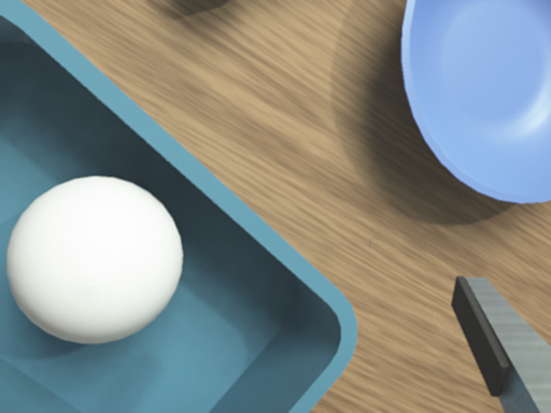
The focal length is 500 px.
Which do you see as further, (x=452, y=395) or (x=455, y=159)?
(x=452, y=395)

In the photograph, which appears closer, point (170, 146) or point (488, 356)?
point (488, 356)

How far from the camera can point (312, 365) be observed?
17.7cm

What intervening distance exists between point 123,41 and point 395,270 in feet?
0.487

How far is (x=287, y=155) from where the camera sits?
20.7cm

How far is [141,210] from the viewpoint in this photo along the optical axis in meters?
0.150

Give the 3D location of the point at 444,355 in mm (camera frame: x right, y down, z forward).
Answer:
(81, 71, 240)

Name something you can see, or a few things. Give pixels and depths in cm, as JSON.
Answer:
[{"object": "bowl", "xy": [483, 90], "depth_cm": 22.2}, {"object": "ball", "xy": [94, 259], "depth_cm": 13.8}, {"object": "tray", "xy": [226, 285], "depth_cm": 20.4}]

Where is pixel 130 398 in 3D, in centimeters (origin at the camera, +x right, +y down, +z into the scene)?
(-5.8, 7.7, 20.0)

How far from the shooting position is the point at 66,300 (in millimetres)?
138

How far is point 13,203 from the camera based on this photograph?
0.588 ft

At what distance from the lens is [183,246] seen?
0.647ft

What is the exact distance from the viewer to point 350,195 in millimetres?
216

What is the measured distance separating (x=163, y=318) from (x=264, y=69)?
0.107 metres

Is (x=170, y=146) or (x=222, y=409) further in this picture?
(x=222, y=409)

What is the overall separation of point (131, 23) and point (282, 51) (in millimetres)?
58

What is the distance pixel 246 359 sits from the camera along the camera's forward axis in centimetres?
21.0

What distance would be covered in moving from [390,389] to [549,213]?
4.55 inches
